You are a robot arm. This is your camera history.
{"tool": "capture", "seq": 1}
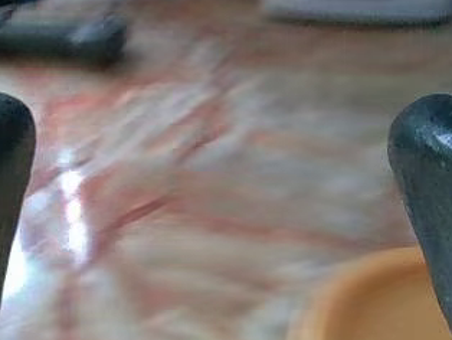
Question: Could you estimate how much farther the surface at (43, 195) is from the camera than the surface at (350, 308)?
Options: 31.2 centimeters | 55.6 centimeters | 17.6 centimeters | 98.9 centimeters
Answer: 17.6 centimeters

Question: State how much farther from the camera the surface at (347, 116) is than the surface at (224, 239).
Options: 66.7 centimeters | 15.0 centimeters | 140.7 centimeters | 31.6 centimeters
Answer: 15.0 centimeters

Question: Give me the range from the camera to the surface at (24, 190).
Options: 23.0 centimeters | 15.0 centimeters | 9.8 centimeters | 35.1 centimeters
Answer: 9.8 centimeters

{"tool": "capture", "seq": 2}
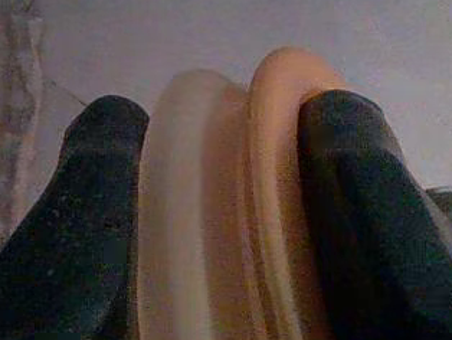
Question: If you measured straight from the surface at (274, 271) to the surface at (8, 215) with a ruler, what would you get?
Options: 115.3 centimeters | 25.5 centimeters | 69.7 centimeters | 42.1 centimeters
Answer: 69.7 centimeters

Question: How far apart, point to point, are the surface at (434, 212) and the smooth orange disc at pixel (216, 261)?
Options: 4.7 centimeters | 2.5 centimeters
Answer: 2.5 centimeters

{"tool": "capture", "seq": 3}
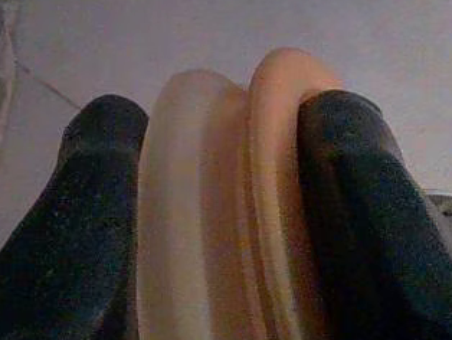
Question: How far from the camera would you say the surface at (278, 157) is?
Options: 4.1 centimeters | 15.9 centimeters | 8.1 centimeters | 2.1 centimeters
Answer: 8.1 centimeters

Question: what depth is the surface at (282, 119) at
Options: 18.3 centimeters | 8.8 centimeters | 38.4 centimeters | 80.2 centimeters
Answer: 8.8 centimeters

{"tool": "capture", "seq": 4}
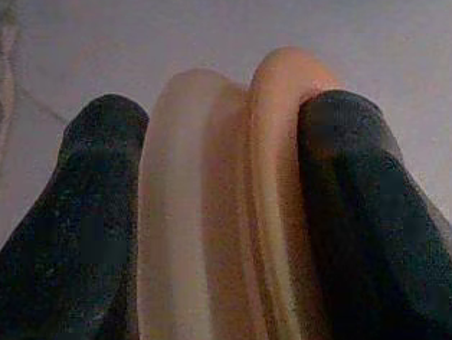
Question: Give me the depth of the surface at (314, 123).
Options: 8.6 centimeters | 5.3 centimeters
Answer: 8.6 centimeters

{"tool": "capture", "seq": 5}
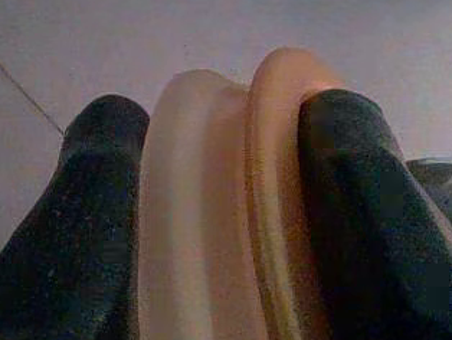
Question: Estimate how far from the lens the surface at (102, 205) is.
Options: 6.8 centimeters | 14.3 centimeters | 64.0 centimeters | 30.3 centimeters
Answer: 6.8 centimeters

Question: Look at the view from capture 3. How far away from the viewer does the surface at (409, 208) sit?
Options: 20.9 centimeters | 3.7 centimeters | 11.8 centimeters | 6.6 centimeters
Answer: 6.6 centimeters

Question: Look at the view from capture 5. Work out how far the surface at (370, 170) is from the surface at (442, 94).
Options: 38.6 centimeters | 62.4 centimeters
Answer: 62.4 centimeters

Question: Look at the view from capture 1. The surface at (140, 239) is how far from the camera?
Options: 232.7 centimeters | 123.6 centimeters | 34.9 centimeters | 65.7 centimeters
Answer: 34.9 centimeters

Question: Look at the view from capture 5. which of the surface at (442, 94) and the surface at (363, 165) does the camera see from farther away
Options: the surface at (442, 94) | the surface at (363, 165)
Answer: the surface at (442, 94)

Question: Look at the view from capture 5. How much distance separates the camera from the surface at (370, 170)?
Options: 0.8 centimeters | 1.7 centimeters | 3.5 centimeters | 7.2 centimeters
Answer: 7.2 centimeters

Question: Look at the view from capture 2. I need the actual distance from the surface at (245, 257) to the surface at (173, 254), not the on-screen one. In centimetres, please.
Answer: 0.9 centimeters.

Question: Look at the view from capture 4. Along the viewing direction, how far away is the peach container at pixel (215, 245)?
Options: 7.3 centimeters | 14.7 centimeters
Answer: 7.3 centimeters

